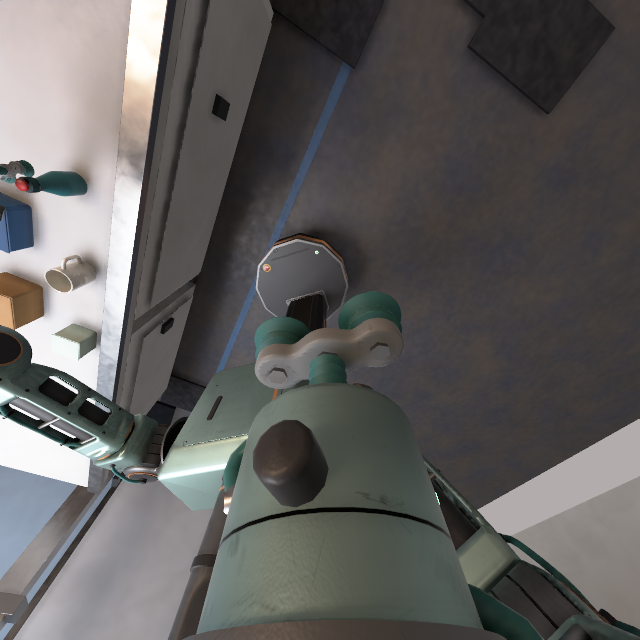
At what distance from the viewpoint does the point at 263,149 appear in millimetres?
1371

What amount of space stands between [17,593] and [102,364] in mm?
1652

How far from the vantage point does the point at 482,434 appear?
2498 millimetres

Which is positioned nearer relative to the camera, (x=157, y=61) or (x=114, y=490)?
(x=157, y=61)

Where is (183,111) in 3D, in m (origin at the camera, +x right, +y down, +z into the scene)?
(-0.429, -0.656, 0.777)

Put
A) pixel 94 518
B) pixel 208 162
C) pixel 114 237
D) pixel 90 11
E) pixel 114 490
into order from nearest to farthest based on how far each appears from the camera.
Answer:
1. pixel 90 11
2. pixel 114 237
3. pixel 208 162
4. pixel 94 518
5. pixel 114 490

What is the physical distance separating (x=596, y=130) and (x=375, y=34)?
1241 millimetres

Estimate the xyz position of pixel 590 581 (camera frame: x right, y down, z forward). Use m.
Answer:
(3.033, 2.933, 2.771)

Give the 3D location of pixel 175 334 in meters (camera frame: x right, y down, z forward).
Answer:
(-0.952, 0.095, 1.627)

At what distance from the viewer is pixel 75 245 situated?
79.7cm

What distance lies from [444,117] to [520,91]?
347 mm

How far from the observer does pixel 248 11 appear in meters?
0.822

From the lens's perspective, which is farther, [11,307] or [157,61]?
[11,307]

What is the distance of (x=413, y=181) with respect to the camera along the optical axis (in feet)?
4.678

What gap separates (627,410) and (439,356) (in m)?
1.940

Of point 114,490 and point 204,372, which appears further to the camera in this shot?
point 114,490

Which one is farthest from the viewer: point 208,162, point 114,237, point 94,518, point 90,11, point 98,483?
point 94,518

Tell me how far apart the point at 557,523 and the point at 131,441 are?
16.367ft

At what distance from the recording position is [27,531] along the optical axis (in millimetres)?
2114

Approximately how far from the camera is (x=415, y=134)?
4.327 ft

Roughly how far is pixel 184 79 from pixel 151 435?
3.202 ft

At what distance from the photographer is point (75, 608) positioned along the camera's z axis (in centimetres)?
195.6

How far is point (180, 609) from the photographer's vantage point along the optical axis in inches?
12.84
